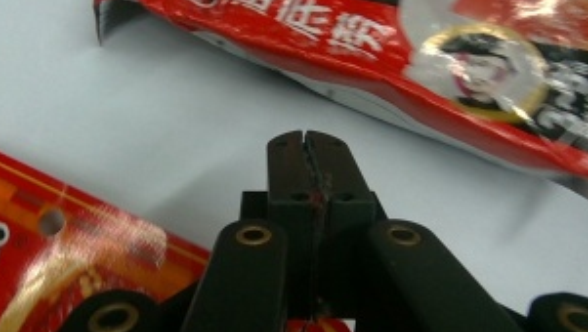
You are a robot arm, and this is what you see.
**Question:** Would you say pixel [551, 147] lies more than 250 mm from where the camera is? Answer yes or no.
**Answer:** No

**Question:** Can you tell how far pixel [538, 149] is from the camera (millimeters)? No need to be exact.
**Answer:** Approximately 130 mm

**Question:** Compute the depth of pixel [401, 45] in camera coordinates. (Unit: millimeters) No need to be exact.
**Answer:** Approximately 146 mm

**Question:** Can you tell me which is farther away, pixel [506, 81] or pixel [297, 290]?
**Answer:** Pixel [506, 81]

